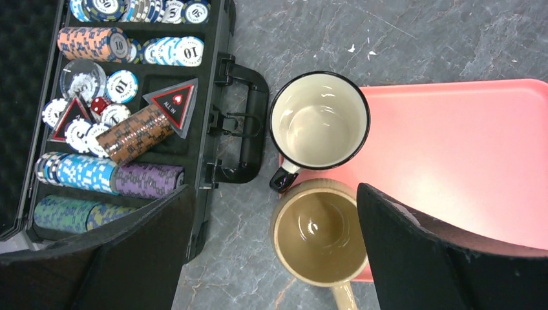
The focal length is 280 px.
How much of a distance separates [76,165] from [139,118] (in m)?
0.097

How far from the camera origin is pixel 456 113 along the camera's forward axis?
1.047ft

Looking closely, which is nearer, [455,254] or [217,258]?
[455,254]

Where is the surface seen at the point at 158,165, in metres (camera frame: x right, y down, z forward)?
(-0.132, 0.011, 0.308)

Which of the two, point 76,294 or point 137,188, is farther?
point 137,188

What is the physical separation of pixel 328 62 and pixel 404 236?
0.964 ft

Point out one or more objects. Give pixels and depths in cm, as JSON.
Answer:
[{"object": "tan mug", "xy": [320, 236], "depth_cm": 31.8}]

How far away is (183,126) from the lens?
1.039ft

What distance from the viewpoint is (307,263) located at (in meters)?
0.266

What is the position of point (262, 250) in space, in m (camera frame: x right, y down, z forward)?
(-0.019, 0.115, 0.338)

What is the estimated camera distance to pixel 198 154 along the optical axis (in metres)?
0.307

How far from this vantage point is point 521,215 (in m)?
0.299

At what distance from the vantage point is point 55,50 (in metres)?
0.345

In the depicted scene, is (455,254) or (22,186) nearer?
(455,254)

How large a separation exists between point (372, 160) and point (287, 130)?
105 millimetres

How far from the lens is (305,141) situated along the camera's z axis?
0.332 meters

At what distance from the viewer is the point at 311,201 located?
32.2cm

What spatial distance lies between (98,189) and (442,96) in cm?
40.7
